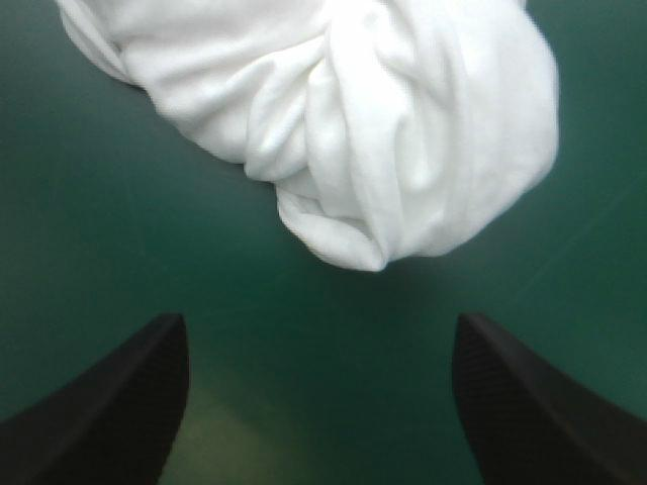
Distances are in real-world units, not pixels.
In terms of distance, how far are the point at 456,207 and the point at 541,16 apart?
0.328ft

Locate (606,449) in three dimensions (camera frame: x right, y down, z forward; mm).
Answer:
(38, 30, 66)

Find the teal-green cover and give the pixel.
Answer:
(121, 253)

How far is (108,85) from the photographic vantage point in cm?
20.7

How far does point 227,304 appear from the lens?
210 mm

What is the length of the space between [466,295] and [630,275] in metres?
0.066

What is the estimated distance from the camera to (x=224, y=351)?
0.692 feet

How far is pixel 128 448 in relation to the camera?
0.287 ft

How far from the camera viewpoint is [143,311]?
211mm

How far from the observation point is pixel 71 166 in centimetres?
20.9

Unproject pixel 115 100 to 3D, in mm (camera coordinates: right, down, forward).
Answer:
(-84, -48, 207)

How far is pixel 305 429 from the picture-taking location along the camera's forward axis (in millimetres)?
211

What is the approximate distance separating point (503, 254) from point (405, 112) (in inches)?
3.31

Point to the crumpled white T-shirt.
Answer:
(404, 131)

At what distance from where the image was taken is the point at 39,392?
0.211 metres

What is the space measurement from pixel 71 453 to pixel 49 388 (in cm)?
17.0
